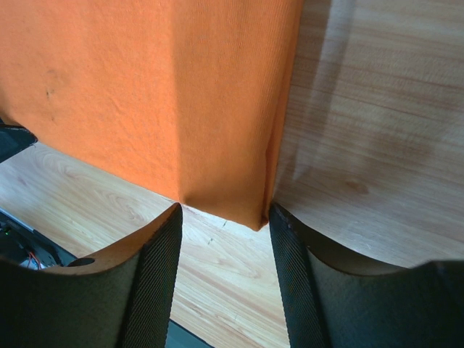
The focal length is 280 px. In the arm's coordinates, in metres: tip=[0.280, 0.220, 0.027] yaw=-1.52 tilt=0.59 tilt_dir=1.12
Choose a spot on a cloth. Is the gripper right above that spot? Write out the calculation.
Cloth: pixel (163, 92)
Spot straight below the gripper: (226, 211)
Offset right in the picture ≈ -0.028 m
Offset up in the picture ≈ 0.060 m
Picture right, in the arm's axes = (cos(yaw), sin(yaw)) = (cos(-1.52), sin(-1.52)) = (0.051, -0.999)
Picture up, in the arm's axes = (-sin(yaw), cos(yaw)) = (0.999, 0.051)
Move = offset right × picture right + offset up × picture up = -0.028 × (0.051, -0.999) + 0.060 × (0.999, 0.051) = (0.059, 0.031) m
New position = tip + move = (0.280, 0.220) + (0.059, 0.031) = (0.339, 0.251) m
Distance to move = √(0.059² + 0.031²) = 0.067 m
Lined up (within 0.02 m)? 0.067 ≥ 0.02, so no
